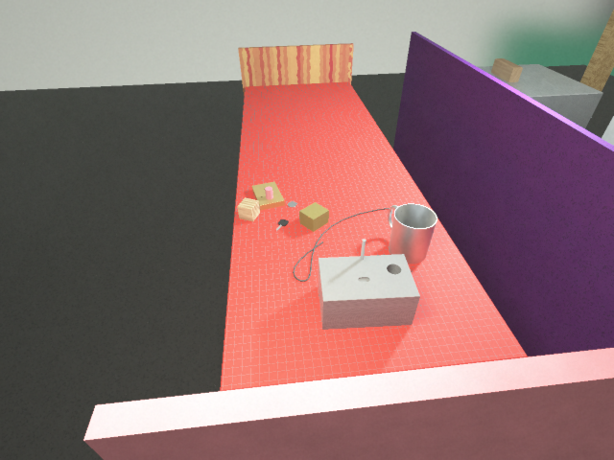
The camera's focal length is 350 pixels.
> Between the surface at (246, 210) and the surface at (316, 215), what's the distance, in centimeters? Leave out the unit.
17.3
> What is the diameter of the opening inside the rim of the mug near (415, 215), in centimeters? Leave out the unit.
8.3
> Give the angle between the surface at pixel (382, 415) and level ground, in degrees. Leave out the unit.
90
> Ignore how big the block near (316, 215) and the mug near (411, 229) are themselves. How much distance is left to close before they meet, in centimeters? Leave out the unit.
13.7
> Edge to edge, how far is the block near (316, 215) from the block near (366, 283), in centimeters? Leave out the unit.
17.0
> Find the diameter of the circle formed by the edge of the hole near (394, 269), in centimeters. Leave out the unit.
2.6
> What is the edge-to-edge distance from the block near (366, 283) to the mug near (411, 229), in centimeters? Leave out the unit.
5.9
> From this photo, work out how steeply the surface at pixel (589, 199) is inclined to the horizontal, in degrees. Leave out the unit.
90
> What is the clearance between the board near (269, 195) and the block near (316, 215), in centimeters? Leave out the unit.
8.4
